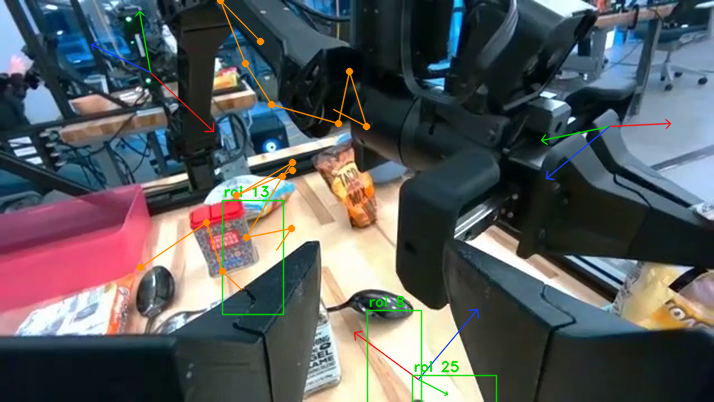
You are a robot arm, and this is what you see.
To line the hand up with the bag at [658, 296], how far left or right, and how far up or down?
12.7 centimetres to the right, 4.4 centimetres down

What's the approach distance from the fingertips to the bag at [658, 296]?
Around 4.2 centimetres

